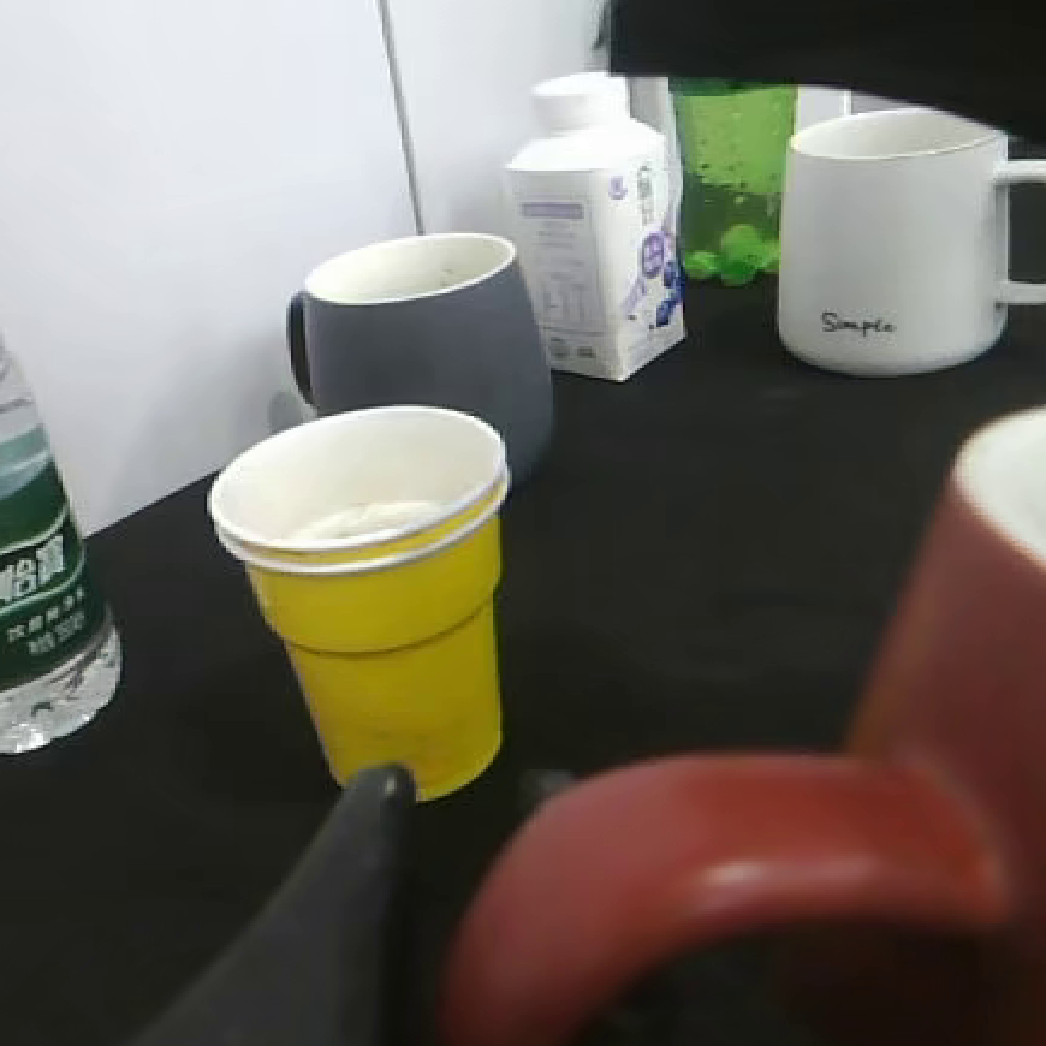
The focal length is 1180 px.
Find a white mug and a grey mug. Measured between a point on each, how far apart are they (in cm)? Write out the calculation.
White mug: at (898, 287), depth ≈ 46.7 cm
Grey mug: at (417, 318), depth ≈ 40.9 cm
Difference across the image ≈ 18.9 cm
Depth difference = 46.7 − 40.9 = 5.8 cm
Distance = √(difference across the image² + depth difference²) = √(18.9² + 5.8²) = 19.8 cm
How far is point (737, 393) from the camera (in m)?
0.492
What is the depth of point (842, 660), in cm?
32.4
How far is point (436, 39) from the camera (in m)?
0.551
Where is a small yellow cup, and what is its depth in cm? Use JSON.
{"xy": [405, 686], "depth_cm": 28.5}
